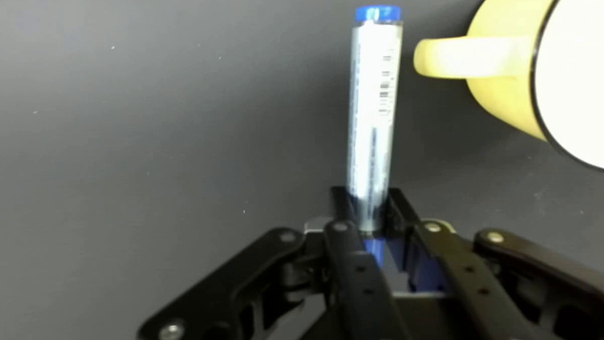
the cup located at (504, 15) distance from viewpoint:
6 inches
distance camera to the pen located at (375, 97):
6 inches
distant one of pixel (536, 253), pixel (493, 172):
pixel (493, 172)
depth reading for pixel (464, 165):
10 inches
